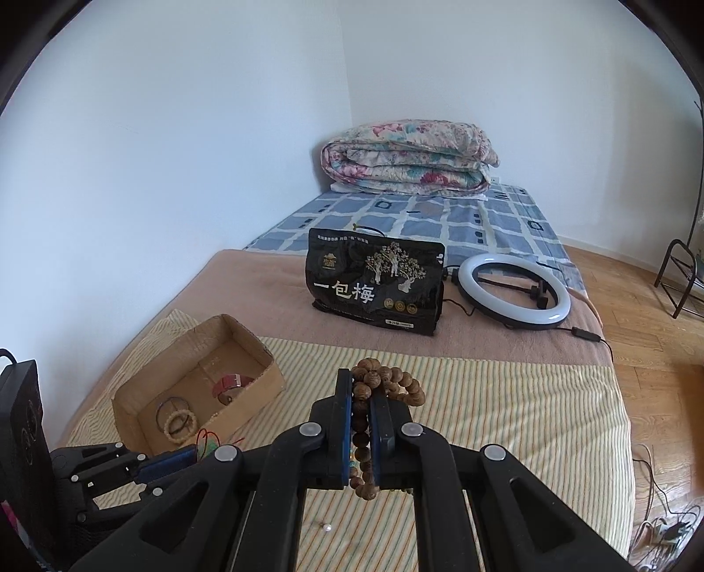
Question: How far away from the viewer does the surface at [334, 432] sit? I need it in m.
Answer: 0.08

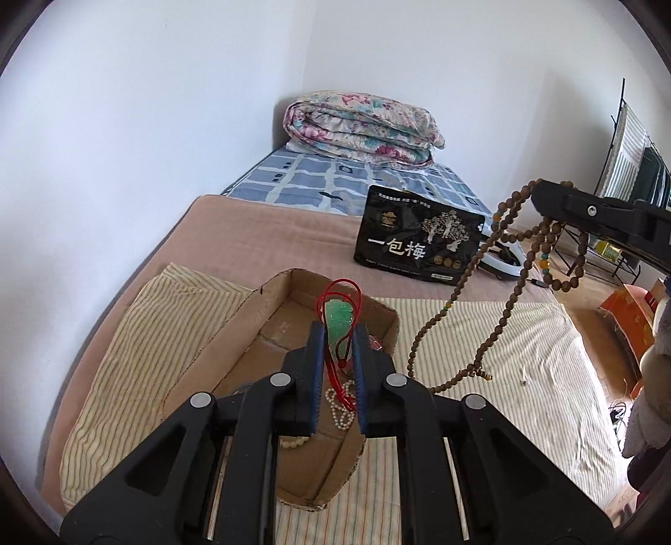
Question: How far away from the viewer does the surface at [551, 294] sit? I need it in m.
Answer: 0.54

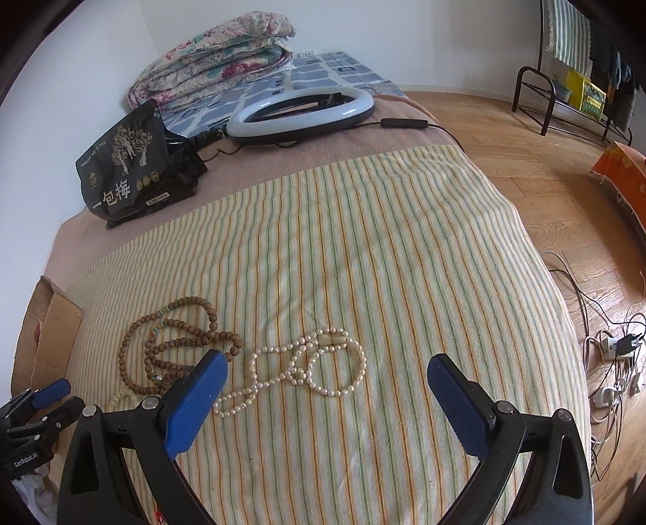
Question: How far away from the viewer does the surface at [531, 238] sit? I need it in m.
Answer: 0.53

